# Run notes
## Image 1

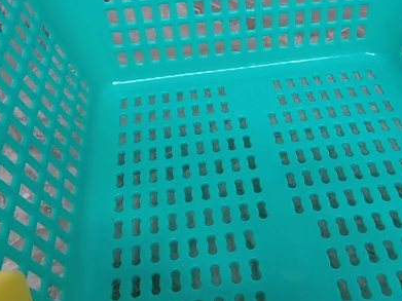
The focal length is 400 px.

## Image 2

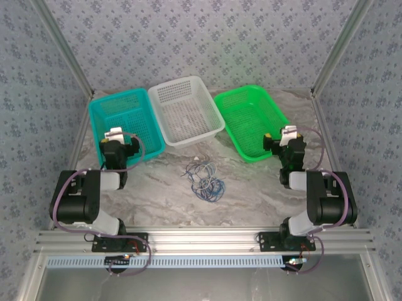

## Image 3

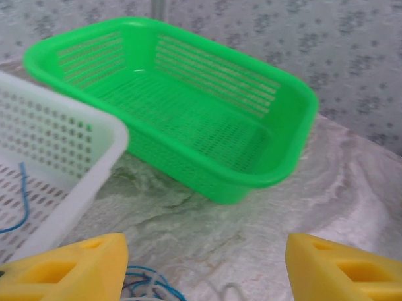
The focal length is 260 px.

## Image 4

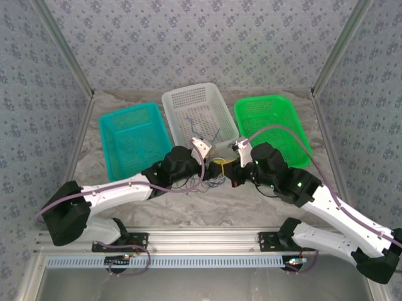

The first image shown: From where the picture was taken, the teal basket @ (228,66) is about 12.4 in away.
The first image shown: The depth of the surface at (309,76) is 11.8 in.
